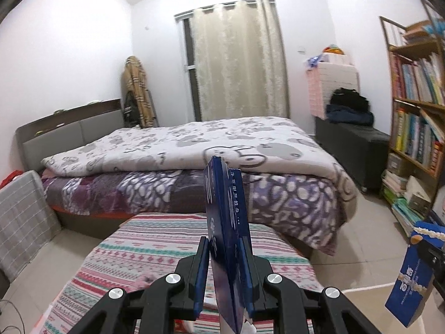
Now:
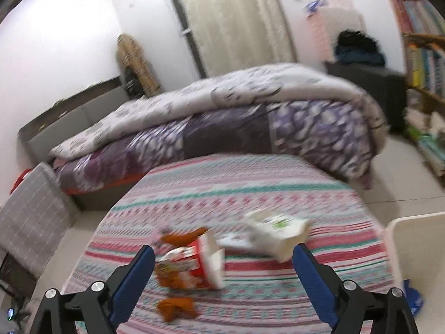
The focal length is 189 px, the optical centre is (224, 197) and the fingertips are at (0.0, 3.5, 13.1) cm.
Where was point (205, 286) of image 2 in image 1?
[180, 329]
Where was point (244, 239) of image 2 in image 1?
[214, 298]
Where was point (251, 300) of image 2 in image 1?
out of view
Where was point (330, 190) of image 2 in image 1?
[291, 263]
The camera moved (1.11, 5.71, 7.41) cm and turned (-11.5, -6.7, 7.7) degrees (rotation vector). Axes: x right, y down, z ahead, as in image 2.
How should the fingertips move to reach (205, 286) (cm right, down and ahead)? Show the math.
In image 1: (180, 329)
Lens distortion: too large to triangulate
Depth by eye ≈ 22.2 cm
Right of the camera ≈ -2.4 cm
Down from the camera ≈ 11.4 cm
From the fingertips = (right, down, depth) - fingertips = (-2.4, 11.4, 22.2) - (0.0, 3.5, 13.1) = (-2.4, 7.9, 9.1) cm
Between the fingers? no
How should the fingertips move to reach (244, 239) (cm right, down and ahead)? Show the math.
In image 1: (214, 298)
Lens distortion: too large to triangulate
Depth by eye ≈ 26.6 cm
Right of the camera ≈ 3.0 cm
Down from the camera ≈ 6.0 cm
From the fingertips = (right, down, depth) - fingertips = (3.0, 6.0, 26.6) - (0.0, 3.5, 13.1) = (3.0, 2.5, 13.5) cm
Between the fingers? no
